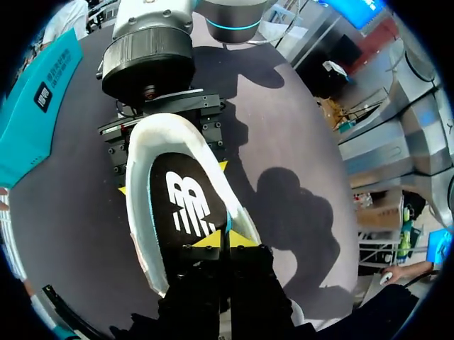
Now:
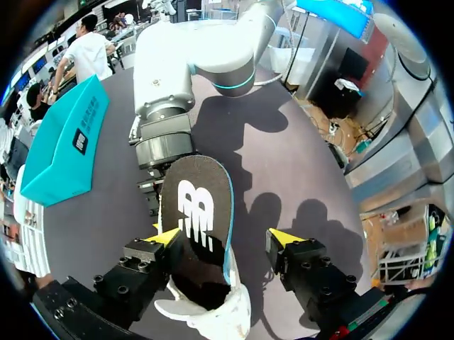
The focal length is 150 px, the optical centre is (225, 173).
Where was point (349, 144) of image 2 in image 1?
[329, 123]
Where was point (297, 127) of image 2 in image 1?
[294, 89]
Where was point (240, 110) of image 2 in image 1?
[233, 62]
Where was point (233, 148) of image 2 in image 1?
[225, 96]
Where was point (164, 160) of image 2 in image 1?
[148, 59]
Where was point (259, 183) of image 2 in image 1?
[256, 138]
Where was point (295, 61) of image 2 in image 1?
[285, 36]
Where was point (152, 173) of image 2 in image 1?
[121, 112]
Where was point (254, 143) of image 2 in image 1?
[249, 95]
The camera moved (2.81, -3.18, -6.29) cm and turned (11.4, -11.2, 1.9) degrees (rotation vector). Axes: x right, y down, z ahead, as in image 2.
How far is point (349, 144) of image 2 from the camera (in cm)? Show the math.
In image 1: (329, 123)
Lens distortion: too large to triangulate
Estimated depth ≈ 141.3 cm
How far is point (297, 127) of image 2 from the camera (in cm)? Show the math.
In image 1: (294, 89)
Lens distortion: too large to triangulate
Estimated depth ≈ 37.3 cm
